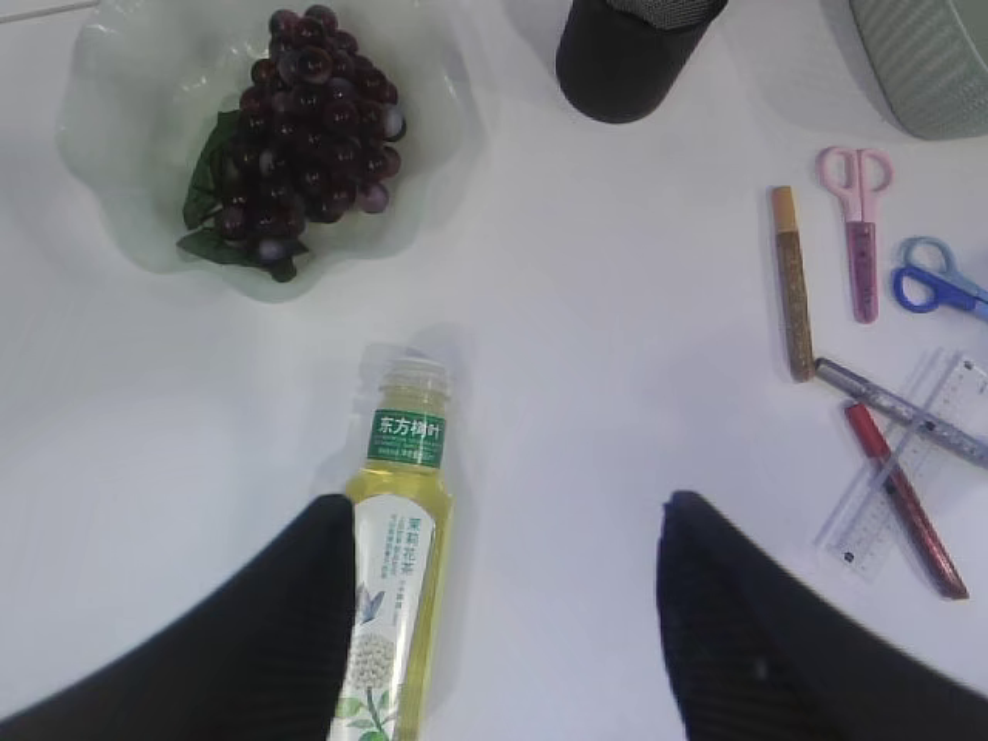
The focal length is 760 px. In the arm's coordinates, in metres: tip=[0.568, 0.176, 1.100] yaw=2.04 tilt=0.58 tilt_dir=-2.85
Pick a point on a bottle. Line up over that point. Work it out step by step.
Bottle: pixel (397, 556)
Going straight down, the gripper lands at: (438, 513)
Gap right in the image ≈ -0.021 m
Gap up in the image ≈ -0.021 m
Image right, in the arm's axes = (cos(yaw), sin(yaw)) = (cos(2.04), sin(2.04)) = (-0.452, 0.892)
Image up, in the arm's axes = (-sin(yaw), cos(yaw)) = (-0.892, -0.452)
Move = gap right × image right + gap up × image up = -0.021 × (-0.452, 0.892) + (-0.021) × (-0.892, -0.452) = (0.028, -0.009) m
Target = tip + move = (0.568, 0.176) + (0.028, -0.009) = (0.596, 0.167) m
Distance to move = √(0.028² + (-0.009)²) = 0.029 m
Lined up already (within 0.02 m)? 0.029 ≥ 0.02, so no
